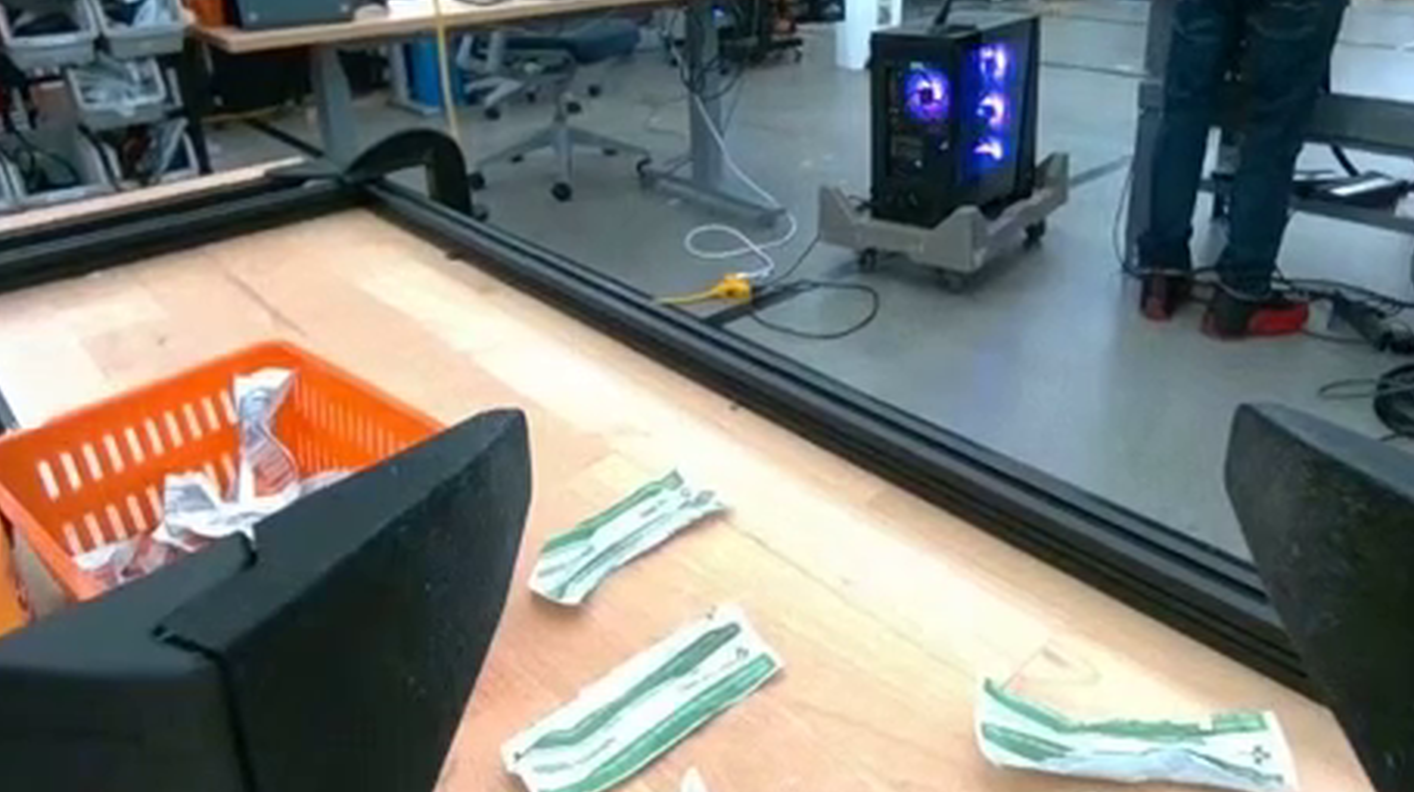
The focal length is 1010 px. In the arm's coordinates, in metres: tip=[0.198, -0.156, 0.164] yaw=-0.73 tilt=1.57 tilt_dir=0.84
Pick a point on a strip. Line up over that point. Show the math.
Strip: pixel (694, 675)
Spot straight below the gripper: below the image
Error right in the image: about -0.043 m
Error up in the image: about 0.162 m
Image right, in the arm's axes = (cos(yaw), sin(yaw)) = (cos(-0.73), sin(-0.73)) = (0.745, -0.667)
Image up, in the arm's axes = (-sin(yaw), cos(yaw)) = (0.667, 0.745)
Move = error right * image right + error up * image up = -0.043 * (0.745, -0.667) + 0.162 * (0.667, 0.745) = (0.076, 0.149) m
New position = tip + move = (0.198, -0.156) + (0.076, 0.149) = (0.274, -0.007) m
Length of the move = sqrt(0.076^2 + 0.149^2) = 0.167 m
Lined up to begin with (within 0.02 m)? 0.167 >= 0.02, so no
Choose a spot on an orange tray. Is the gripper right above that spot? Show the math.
Orange tray: pixel (79, 470)
Spot straight below the gripper: below the image
Error right in the image: about -0.267 m
Error up in the image: about 0.216 m
Image right, in the arm's axes = (cos(yaw), sin(yaw)) = (cos(-0.73), sin(-0.73)) = (0.745, -0.667)
Image up, in the arm's axes = (-sin(yaw), cos(yaw)) = (0.667, 0.745)
Move = error right * image right + error up * image up = -0.267 * (0.745, -0.667) + 0.216 * (0.667, 0.745) = (-0.055, 0.339) m
New position = tip + move = (0.198, -0.156) + (-0.055, 0.339) = (0.143, 0.183) m
Length of the move = sqrt((-0.055)^2 + 0.339^2) = 0.343 m
Lined up (within 0.02 m)? 0.343 >= 0.02, so no
